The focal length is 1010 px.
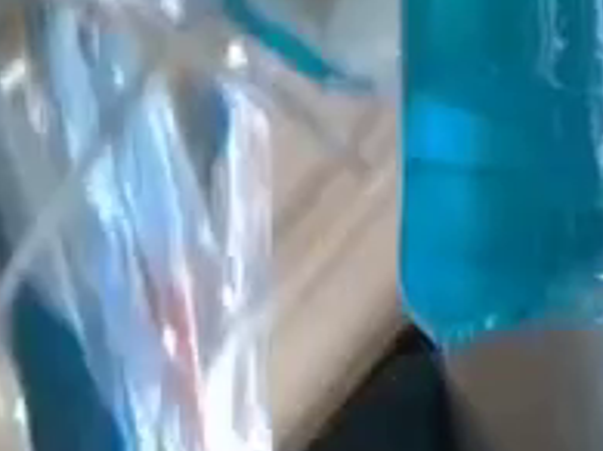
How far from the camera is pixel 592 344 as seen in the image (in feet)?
0.29

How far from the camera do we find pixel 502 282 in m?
0.10

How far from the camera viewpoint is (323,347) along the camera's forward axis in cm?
40.2

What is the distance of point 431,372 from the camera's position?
0.317 ft

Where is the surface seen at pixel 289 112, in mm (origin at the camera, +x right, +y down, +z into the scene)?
(-2, -33, 301)

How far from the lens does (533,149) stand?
100mm

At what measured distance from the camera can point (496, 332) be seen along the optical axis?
0.09 meters

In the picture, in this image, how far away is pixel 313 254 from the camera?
0.36 meters

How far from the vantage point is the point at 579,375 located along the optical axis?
0.09m

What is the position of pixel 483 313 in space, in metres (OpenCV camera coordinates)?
(0.018, 0.008, 0.095)

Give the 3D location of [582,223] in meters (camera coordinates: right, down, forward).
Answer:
(0.028, 0.000, 0.096)

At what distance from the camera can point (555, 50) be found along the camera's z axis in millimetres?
105
